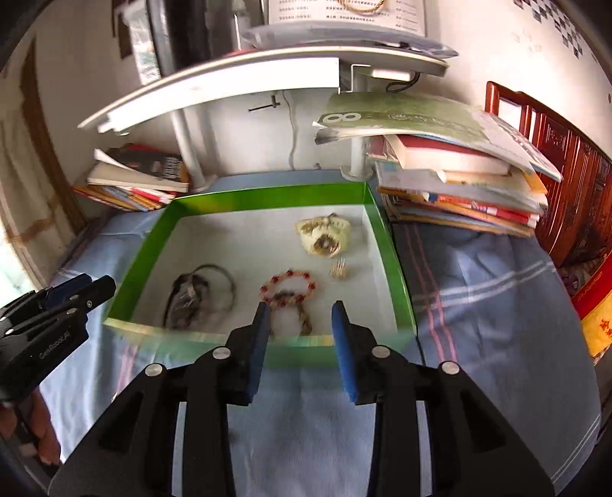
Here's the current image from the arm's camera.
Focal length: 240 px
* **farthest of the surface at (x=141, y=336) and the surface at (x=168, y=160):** The surface at (x=168, y=160)
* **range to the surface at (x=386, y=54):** 14.0 cm
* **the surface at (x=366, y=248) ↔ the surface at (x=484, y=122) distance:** 25.6 cm
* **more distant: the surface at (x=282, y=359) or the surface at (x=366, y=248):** The surface at (x=366, y=248)
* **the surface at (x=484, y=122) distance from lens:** 21.7 cm
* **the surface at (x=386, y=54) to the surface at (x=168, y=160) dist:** 49.2 cm
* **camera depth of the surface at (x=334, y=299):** 25.3 cm
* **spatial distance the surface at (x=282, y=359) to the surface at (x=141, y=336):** 13.0 cm
